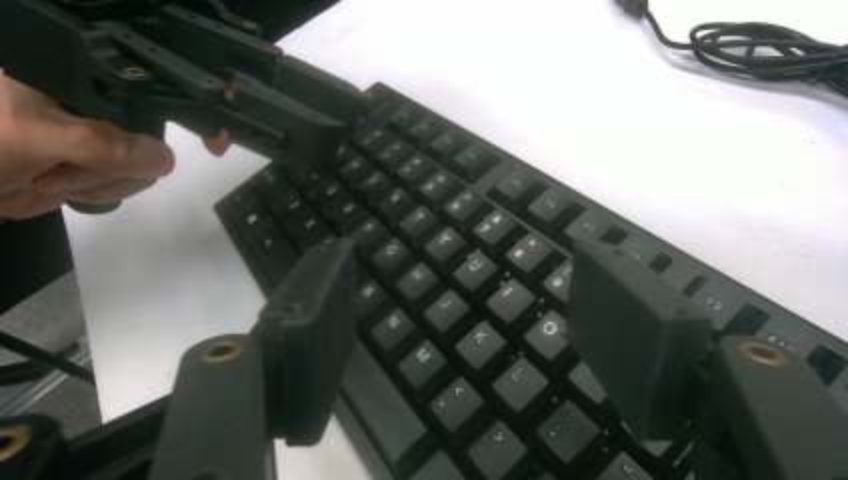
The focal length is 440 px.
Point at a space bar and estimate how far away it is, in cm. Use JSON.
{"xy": [401, 439], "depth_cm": 14.0}
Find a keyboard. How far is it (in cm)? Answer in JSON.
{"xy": [473, 403], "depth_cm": 13.9}
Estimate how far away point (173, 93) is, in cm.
14.5
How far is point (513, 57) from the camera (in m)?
0.284
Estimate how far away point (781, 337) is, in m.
0.124
